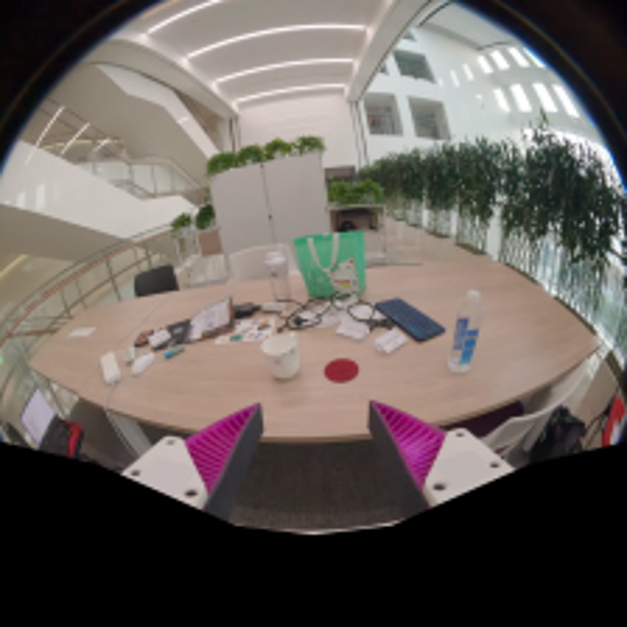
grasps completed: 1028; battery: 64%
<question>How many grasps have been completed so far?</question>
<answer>So far, 1028 grasps have been completed.</answer>
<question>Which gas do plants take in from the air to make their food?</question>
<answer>Carbon dioxide</answer>
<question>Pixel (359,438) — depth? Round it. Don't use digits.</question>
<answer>forty-four centimetres</answer>
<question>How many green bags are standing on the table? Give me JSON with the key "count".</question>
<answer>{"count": 1}</answer>
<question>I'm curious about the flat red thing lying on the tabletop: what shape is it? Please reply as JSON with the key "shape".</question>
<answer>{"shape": "round"}</answer>
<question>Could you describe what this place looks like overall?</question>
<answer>It's a bright, modern indoor space with white walls, strip lights overhead and lots of greenery. In the middle is a wooden table scattered with cables, papers and other odds and ends, and a gripper with magenta inner pads reaches in from the bottom of the view.</answer>
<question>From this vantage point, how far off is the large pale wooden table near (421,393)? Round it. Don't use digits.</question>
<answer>fifty centimetres</answer>
